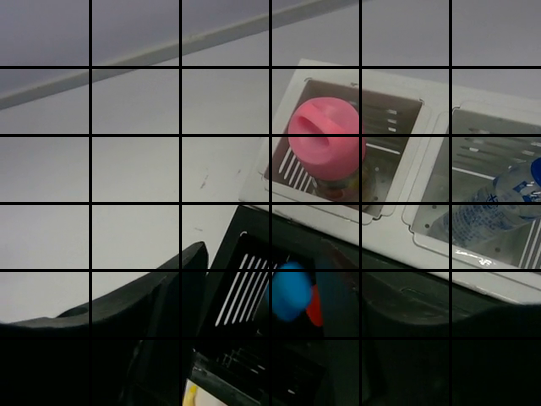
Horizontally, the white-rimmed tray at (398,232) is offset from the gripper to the right.
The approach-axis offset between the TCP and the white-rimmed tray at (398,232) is 0.9 inches.
